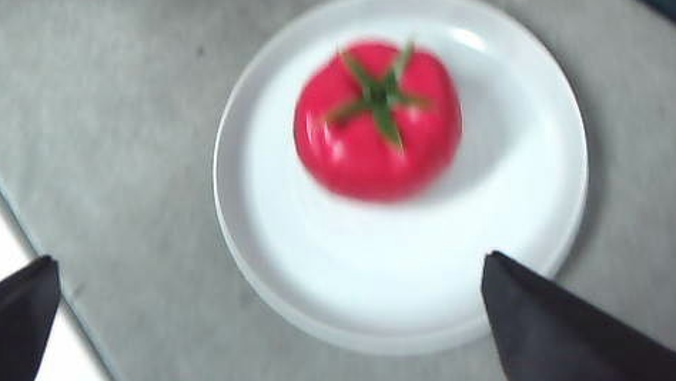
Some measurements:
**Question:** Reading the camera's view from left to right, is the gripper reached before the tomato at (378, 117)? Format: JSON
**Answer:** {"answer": "yes"}

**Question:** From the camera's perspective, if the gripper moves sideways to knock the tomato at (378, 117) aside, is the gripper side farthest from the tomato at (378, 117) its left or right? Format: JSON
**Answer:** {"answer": "left"}

